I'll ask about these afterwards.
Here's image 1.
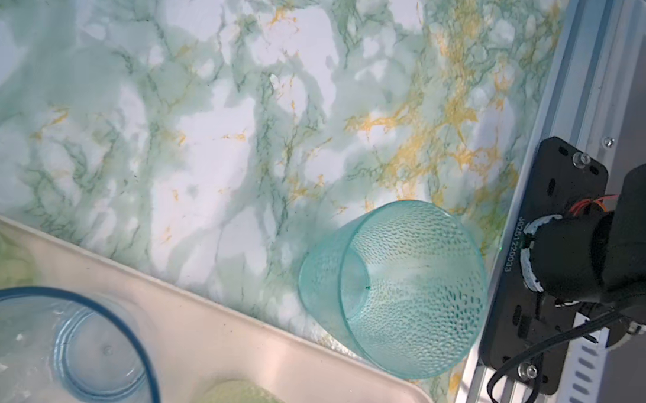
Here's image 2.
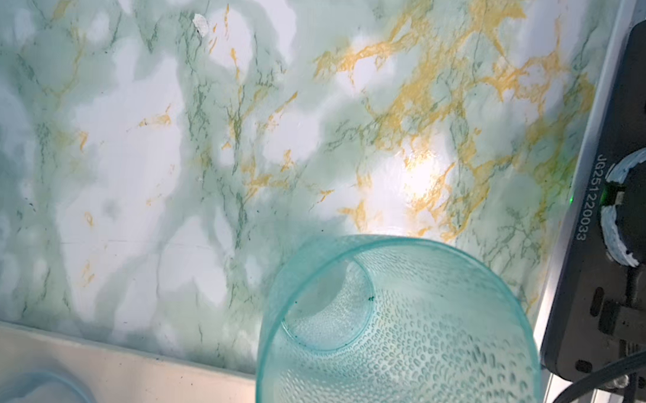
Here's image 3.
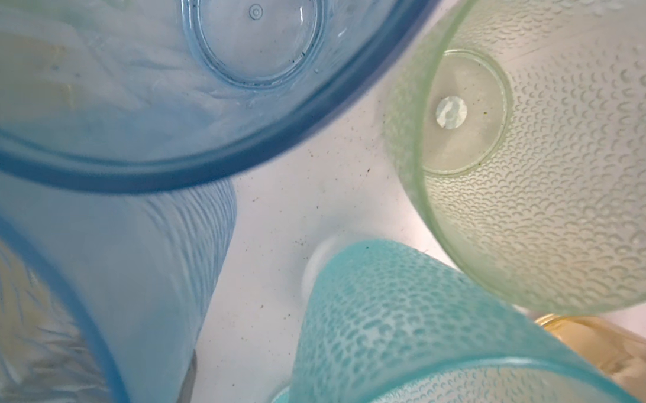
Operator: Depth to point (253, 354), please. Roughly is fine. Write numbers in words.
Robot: Two hundred four millimetres
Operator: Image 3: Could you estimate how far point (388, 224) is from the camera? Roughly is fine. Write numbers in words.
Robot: One hundred ninety-four millimetres
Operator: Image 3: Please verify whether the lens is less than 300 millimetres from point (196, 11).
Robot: Yes
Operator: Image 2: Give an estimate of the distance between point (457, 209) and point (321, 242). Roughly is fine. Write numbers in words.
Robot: Seventy-nine millimetres
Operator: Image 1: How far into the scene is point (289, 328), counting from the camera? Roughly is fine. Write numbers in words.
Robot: Two hundred eighty-five millimetres
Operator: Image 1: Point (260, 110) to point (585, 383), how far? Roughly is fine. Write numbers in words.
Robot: Three hundred fifty millimetres
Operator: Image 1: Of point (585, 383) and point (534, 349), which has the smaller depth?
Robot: Point (534, 349)
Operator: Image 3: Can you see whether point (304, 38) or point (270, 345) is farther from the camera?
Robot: Point (270, 345)
